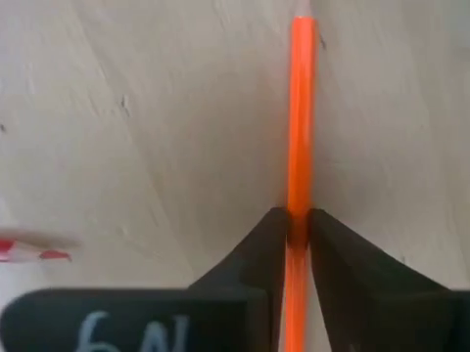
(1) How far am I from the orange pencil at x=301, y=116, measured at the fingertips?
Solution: 3.8 cm from the fingertips.
